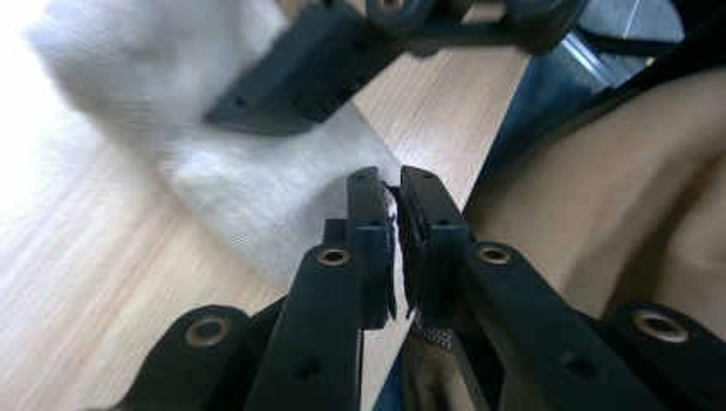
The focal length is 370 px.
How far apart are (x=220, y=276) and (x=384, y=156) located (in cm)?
6.7

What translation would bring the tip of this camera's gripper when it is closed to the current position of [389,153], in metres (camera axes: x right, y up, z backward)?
(0.000, 0.021, -0.023)

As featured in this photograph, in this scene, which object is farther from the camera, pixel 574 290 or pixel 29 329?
pixel 574 290

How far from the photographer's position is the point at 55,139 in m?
0.100

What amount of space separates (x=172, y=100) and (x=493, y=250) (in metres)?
0.091

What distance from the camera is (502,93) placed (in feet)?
0.520

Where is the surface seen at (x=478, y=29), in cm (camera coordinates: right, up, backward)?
(2.4, 3.7, -7.8)

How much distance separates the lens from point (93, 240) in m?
0.101

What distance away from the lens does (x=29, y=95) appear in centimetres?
9.9

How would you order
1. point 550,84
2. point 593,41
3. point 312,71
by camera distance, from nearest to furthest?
point 312,71 → point 550,84 → point 593,41

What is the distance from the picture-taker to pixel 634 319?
0.185 ft

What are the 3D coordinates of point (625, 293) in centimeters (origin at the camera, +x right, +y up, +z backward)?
(12.6, -4.2, -17.7)

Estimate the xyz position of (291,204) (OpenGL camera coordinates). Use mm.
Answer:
(-21, 0, -112)

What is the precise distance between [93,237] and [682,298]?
0.214 metres

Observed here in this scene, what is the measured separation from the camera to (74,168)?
101 mm

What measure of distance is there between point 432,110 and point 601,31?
50.91 inches

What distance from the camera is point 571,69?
27.3 centimetres

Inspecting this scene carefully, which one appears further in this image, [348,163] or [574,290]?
[574,290]

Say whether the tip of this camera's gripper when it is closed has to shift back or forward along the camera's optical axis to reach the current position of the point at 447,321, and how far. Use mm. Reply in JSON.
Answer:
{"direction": "back", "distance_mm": 33}

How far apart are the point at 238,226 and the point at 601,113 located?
0.663 feet

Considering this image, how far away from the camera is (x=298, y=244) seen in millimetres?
109

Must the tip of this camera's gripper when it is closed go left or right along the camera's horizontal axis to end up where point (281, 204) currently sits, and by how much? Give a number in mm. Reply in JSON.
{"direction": "left", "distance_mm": 35}

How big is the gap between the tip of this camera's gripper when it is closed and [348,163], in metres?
0.024

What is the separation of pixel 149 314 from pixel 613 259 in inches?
7.67

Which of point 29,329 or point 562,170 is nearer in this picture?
point 29,329

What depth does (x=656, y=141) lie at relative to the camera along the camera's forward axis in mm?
180

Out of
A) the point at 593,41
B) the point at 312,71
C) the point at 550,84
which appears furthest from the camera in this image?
the point at 593,41
